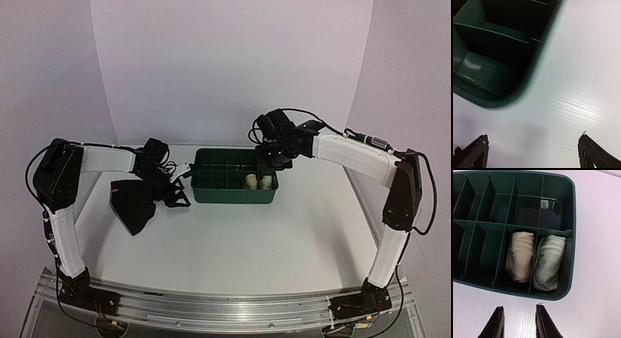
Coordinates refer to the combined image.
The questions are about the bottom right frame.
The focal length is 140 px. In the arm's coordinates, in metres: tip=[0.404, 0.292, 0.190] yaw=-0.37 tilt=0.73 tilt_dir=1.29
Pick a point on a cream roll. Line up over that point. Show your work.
Cream roll: pixel (520, 256)
Going straight down, the gripper lands at: (525, 295)
Error right in the picture ≈ -0.009 m
Error up in the picture ≈ 0.066 m
Picture right, in the arm's axes = (cos(yaw), sin(yaw)) = (cos(-0.37), sin(-0.37)) = (0.932, -0.362)
Picture up, in the arm's axes = (-sin(yaw), cos(yaw)) = (0.362, 0.932)
Move = error right × picture right + error up × picture up = -0.009 × (0.932, -0.362) + 0.066 × (0.362, 0.932) = (0.016, 0.065) m
Target = tip + move = (0.404, 0.292) + (0.016, 0.065) = (0.420, 0.357) m
Distance to move = √(0.016² + 0.065²) = 0.067 m
Lined up already (within 0.02 m)? 0.067 ≥ 0.02, so no
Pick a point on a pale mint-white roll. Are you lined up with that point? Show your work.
Pale mint-white roll: pixel (548, 262)
Going straight down, the gripper lands at: (525, 295)
Error right in the picture ≈ 0.041 m
Error up in the picture ≈ 0.055 m
Picture right, in the arm's axes = (cos(yaw), sin(yaw)) = (cos(-0.37), sin(-0.37)) = (0.932, -0.362)
Picture up, in the arm's axes = (-sin(yaw), cos(yaw)) = (0.362, 0.932)
Move = error right × picture right + error up × picture up = 0.041 × (0.932, -0.362) + 0.055 × (0.362, 0.932) = (0.058, 0.036) m
Target = tip + move = (0.404, 0.292) + (0.058, 0.036) = (0.462, 0.328) m
Distance to move = √(0.058² + 0.036²) = 0.068 m
Lined up (within 0.02 m)? 0.068 ≥ 0.02, so no
